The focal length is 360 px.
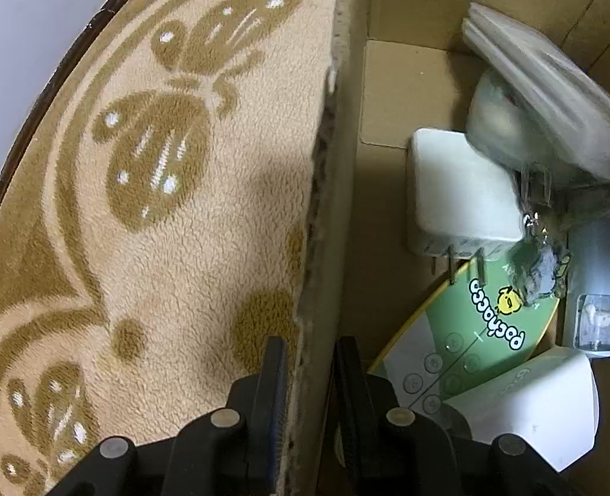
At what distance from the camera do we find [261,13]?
0.22m

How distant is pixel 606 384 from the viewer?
0.12 m

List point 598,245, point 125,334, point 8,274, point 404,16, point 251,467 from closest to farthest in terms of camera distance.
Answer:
point 251,467 < point 598,245 < point 404,16 < point 125,334 < point 8,274

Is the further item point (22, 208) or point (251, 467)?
point (22, 208)

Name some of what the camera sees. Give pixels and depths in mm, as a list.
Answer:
- motion-blurred grey slab (568, 105): 105 mm
- rug (173, 200): 194 mm

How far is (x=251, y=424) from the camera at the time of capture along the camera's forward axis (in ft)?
0.25

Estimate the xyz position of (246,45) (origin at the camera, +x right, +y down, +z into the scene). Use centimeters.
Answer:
(-3.8, -13.3, 21.0)

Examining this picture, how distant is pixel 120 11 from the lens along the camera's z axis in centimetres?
26.6

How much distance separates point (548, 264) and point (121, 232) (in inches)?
9.08

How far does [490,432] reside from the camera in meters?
0.10

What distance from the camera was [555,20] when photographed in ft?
0.41

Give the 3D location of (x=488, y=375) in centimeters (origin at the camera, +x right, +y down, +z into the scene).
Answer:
(8.0, 5.6, 13.8)

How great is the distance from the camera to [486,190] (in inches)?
5.26

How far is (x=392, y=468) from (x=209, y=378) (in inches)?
4.83

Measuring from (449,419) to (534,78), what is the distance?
0.14m

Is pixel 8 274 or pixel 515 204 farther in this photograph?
pixel 8 274

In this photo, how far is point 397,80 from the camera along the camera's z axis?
0.576 ft

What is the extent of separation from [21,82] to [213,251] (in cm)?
100.8
